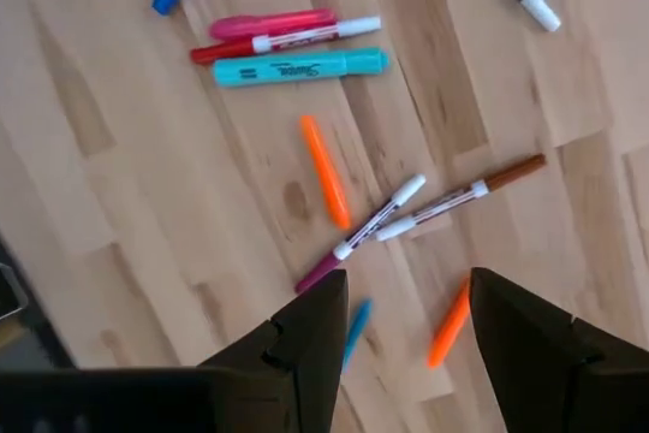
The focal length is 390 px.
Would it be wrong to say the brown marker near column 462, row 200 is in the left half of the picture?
yes

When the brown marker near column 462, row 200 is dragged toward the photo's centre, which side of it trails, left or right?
right

